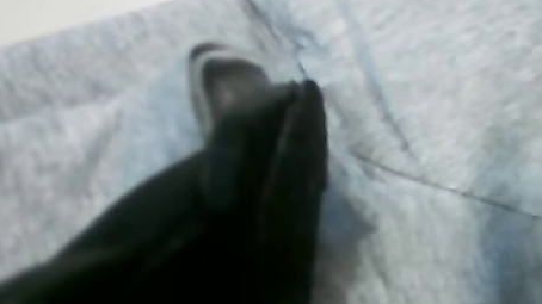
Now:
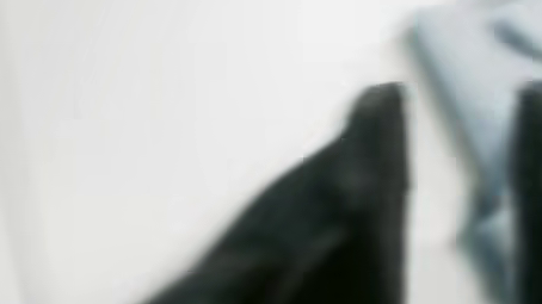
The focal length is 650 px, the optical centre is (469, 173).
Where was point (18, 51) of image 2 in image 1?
out of view
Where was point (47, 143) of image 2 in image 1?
out of view
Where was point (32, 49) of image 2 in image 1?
out of view
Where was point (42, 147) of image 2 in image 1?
out of view
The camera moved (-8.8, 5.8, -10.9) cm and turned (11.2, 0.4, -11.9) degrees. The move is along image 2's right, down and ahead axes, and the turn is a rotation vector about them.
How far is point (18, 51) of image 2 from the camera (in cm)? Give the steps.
In image 1: out of view, so can't triangulate
Estimated depth ≈ 17.9 cm
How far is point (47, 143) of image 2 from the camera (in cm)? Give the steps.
In image 1: out of view, so can't triangulate
Estimated depth ≈ 17.7 cm
